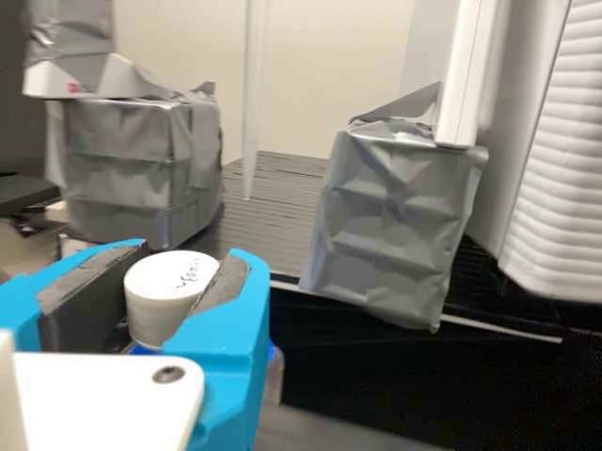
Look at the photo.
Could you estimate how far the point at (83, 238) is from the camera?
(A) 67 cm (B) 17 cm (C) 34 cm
C

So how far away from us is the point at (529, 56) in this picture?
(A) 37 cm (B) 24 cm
B

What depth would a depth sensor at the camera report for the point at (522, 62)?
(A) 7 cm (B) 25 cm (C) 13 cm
B

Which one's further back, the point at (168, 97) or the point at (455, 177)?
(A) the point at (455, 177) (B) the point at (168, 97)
B

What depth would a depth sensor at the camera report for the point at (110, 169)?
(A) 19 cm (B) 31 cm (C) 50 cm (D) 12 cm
B

